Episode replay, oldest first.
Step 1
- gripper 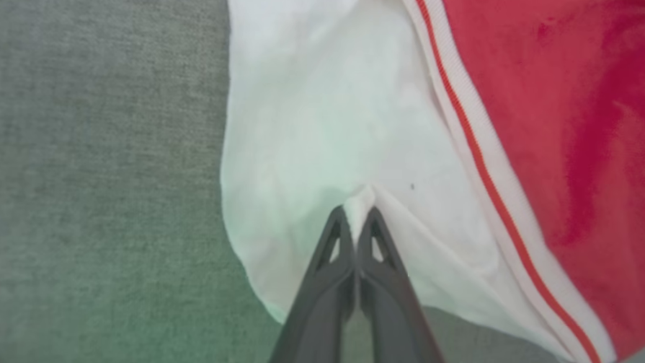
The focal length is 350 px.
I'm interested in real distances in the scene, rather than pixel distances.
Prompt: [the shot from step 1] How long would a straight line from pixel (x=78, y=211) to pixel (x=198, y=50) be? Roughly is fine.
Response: 6cm

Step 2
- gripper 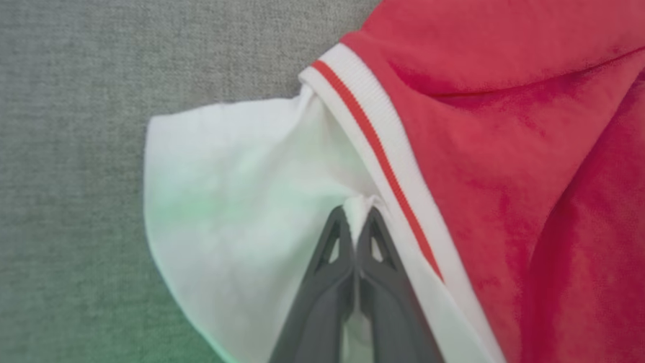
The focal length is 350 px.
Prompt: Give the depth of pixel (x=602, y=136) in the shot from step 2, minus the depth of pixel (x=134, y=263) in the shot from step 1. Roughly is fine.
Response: 3cm

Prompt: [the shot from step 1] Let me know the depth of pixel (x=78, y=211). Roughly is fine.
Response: 10cm

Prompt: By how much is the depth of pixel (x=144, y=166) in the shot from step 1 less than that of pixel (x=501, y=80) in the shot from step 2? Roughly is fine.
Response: 2cm

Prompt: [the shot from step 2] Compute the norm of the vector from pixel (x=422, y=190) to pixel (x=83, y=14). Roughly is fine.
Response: 13cm

